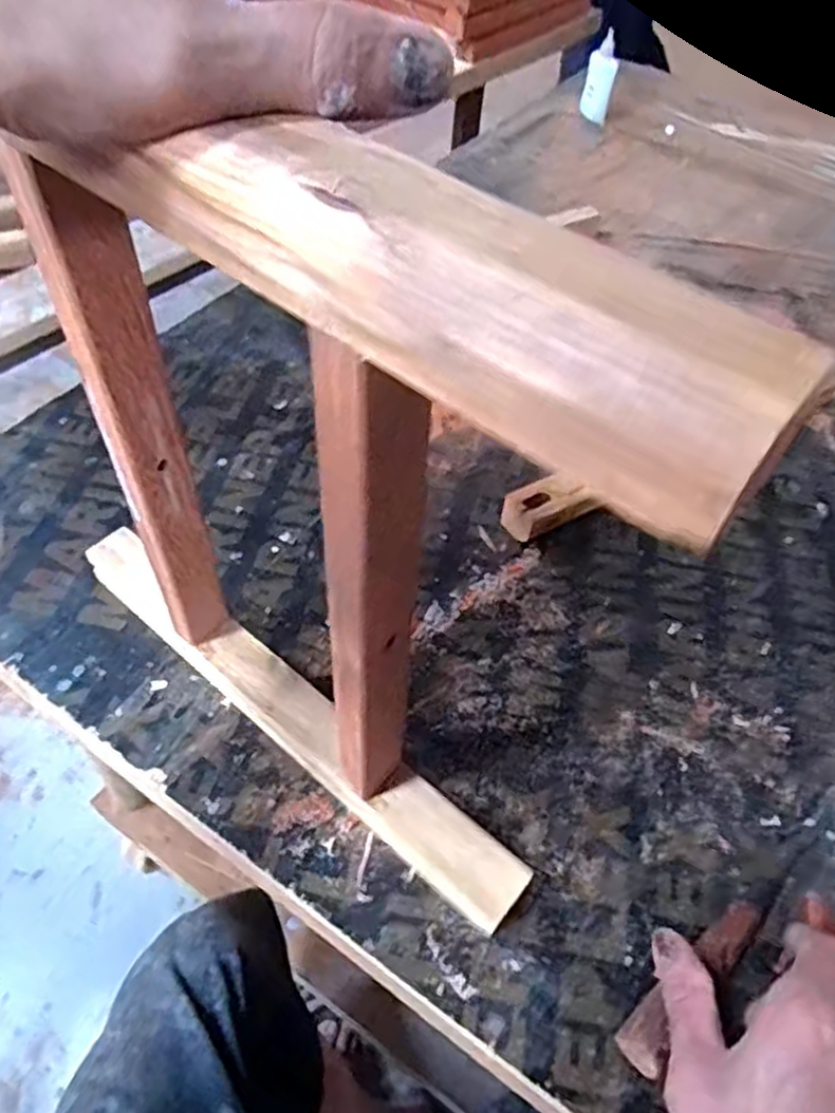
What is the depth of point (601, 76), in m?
0.966
